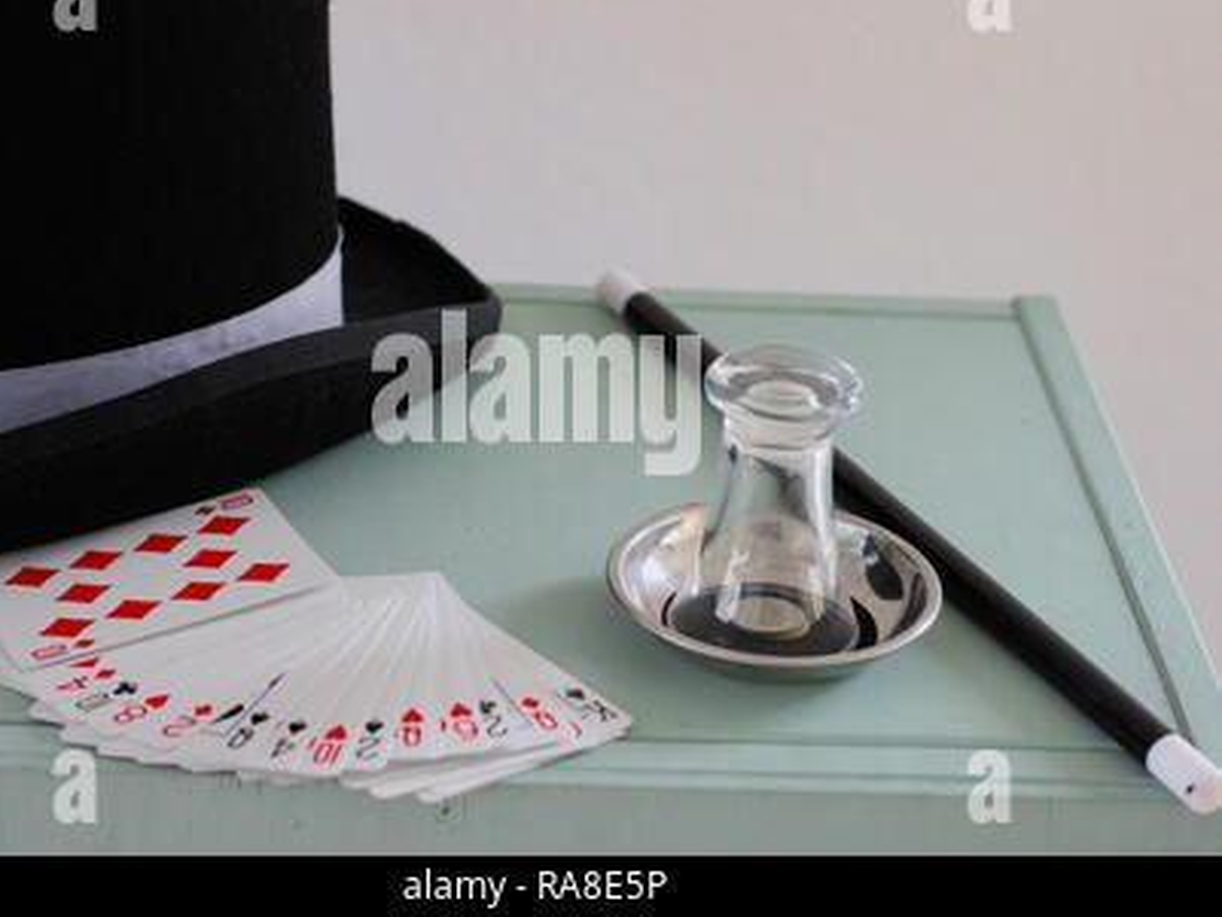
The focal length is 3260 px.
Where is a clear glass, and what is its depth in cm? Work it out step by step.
Location: (772, 507)
Edge pixels: (763, 650), (784, 345)
Size in the image = √((784 − 763)² + (650 − 345)²) = 306 px
Physical size ≈ 7.6 cm
Depth = focal length × physical size / size in the image = 3260 × 7.6 / 306 = 81.0 cm
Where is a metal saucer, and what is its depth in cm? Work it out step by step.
Location: (863, 574)
Edge pixels: (607, 577), (940, 607)
Size in the image = √((940 − 607)² + (607 − 577)²) = 334 px
Physical size ≈ 8.5 cm
Depth = focal length × physical size / size in the image = 3260 × 8.5 / 334 = 83.0 cm
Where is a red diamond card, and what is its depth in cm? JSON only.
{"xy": [141, 580], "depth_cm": 83.7}
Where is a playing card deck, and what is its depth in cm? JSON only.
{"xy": [272, 662], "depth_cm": 80.0}
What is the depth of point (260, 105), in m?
0.873
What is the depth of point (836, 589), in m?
0.817
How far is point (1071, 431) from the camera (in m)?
0.946
